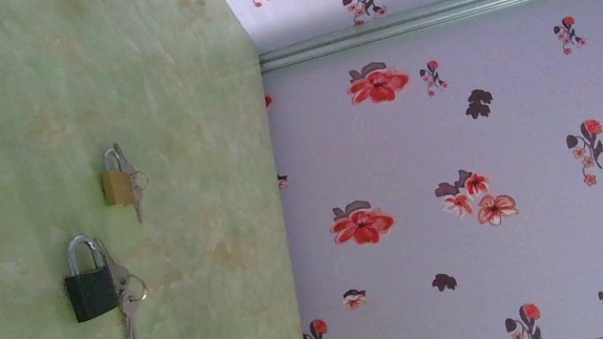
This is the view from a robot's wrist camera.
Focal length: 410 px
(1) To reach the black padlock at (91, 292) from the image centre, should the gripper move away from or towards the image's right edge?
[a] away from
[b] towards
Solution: a
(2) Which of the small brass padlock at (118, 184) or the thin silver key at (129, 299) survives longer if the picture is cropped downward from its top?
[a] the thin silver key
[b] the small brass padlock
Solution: a
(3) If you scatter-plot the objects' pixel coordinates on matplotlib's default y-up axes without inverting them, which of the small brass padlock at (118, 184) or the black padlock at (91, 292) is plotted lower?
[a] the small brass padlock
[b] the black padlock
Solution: a
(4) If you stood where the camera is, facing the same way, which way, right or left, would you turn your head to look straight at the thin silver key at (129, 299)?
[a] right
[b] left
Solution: b
